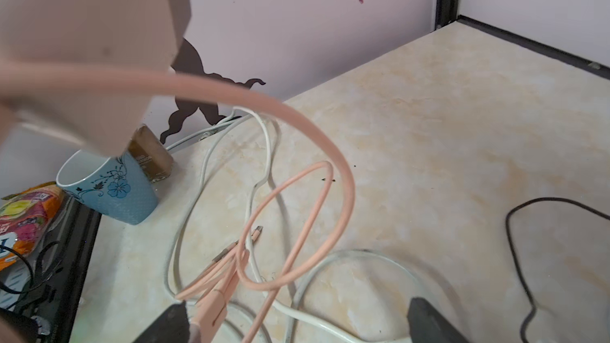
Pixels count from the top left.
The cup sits 0.336 metres from the gripper's fingertips.
